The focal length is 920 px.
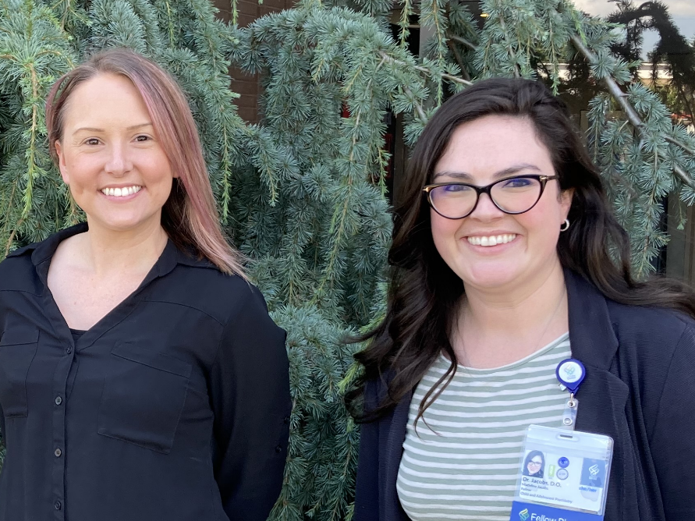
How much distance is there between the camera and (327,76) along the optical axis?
234 centimetres

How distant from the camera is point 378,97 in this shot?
2.23 meters

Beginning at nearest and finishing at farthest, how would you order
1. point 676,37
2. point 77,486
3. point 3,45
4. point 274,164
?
point 77,486
point 3,45
point 274,164
point 676,37

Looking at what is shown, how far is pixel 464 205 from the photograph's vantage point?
1528 millimetres

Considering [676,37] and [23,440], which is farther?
[676,37]

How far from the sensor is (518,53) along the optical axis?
90.6 inches

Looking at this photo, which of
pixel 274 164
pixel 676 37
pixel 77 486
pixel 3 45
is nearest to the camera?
pixel 77 486

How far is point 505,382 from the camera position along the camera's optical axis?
5.09 ft

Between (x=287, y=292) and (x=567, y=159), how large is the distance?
93 cm

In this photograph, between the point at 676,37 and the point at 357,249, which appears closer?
the point at 357,249

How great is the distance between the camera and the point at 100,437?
4.81 feet

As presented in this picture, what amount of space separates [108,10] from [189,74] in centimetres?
25

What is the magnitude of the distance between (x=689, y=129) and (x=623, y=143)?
0.81 ft

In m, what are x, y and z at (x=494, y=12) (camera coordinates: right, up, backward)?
(0.34, 0.59, -2.29)

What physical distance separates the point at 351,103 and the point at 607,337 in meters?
0.95

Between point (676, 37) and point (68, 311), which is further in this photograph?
point (676, 37)

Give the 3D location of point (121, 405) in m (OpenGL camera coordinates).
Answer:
(-0.37, -0.24, -1.46)

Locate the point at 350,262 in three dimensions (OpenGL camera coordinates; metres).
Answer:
(0.00, -0.01, -2.41)

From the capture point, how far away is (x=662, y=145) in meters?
2.30

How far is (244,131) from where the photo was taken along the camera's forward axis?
221cm

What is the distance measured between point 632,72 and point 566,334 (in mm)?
1131

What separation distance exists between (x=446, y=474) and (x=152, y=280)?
0.58 meters

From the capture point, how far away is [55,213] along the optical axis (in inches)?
78.9
